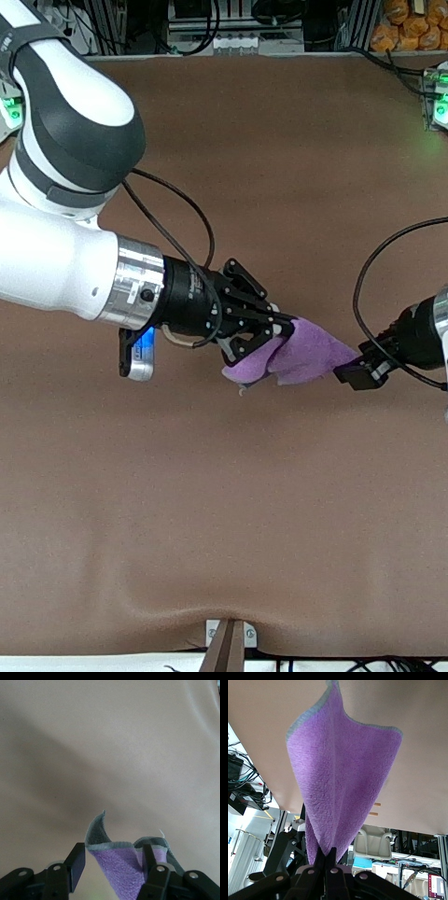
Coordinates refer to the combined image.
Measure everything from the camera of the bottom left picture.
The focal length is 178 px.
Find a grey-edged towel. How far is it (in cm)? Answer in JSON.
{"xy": [118, 868], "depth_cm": 20.0}
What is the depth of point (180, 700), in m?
0.418
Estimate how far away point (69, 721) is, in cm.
36.8
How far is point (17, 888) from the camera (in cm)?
9.7
